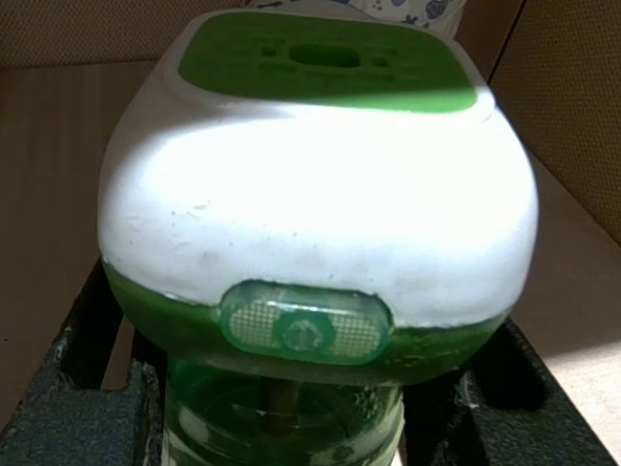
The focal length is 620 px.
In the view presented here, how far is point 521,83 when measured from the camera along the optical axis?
0.23m

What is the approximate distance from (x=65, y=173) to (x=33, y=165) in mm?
10

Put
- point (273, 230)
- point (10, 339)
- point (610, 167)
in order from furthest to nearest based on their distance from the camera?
point (610, 167) > point (10, 339) > point (273, 230)

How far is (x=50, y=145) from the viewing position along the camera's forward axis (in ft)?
0.60

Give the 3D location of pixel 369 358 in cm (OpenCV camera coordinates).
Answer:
(0.6, 1.4, 7.0)

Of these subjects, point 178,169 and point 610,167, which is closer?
point 178,169

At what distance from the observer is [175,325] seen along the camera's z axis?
7.1cm

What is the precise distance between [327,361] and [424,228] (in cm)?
1.8

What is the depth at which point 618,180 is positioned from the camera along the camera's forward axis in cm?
19.3

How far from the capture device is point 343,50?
0.08 m

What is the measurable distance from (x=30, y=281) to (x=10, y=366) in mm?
25

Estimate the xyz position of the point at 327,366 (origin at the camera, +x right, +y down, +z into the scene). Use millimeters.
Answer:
(2, 15, 70)

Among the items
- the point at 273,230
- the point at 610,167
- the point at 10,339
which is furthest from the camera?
the point at 610,167

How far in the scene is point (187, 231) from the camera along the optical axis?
66 millimetres

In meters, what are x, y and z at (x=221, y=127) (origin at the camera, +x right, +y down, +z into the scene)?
(-0.010, -0.012, 0.068)

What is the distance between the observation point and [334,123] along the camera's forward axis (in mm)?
69

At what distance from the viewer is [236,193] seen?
6.5 cm

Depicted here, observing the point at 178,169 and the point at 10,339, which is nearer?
the point at 178,169

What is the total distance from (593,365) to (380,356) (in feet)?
0.36

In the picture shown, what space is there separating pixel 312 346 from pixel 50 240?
115 mm

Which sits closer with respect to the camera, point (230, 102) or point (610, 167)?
point (230, 102)

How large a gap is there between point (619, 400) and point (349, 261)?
0.12m

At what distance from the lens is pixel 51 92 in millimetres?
200
